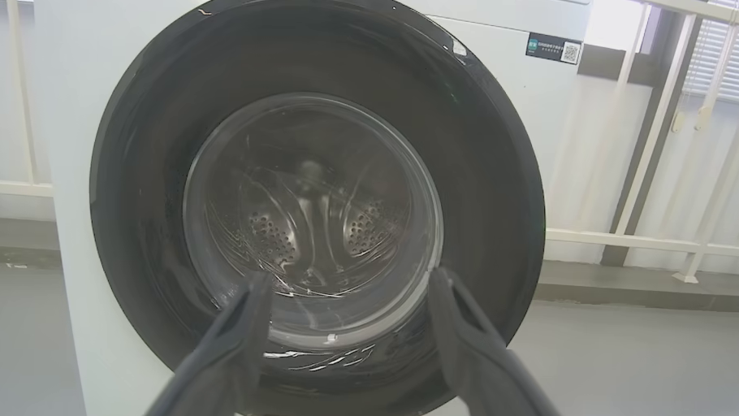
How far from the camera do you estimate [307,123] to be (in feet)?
1.596

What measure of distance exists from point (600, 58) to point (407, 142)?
4.167 ft

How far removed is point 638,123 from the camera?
148.3cm

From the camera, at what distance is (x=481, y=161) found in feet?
1.507

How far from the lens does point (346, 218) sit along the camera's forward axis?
1.773ft

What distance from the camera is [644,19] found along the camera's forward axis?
4.540 feet

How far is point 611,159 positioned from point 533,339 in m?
0.759

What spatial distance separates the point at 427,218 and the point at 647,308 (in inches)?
60.34

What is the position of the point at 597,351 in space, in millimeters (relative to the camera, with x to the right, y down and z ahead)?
(720, 453, 1229)

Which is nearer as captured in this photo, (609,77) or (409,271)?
(409,271)

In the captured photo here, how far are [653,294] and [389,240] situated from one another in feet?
4.938

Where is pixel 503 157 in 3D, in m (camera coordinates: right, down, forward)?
(0.146, -0.054, 0.444)

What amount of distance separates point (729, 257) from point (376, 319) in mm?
1875

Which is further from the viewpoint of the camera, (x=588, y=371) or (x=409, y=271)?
(x=588, y=371)

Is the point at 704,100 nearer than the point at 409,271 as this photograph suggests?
No

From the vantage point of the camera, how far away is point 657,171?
154.2 cm

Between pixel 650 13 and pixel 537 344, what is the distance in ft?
3.887

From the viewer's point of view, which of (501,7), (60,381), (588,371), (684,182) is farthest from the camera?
(684,182)

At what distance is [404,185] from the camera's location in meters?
0.521

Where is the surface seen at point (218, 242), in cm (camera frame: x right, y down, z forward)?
(-19.6, 4.5, 50.2)

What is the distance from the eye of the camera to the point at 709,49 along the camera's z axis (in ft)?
4.710

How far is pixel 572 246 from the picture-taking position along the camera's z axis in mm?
1629

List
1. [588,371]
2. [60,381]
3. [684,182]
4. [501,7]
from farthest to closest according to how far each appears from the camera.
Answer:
1. [684,182]
2. [588,371]
3. [60,381]
4. [501,7]
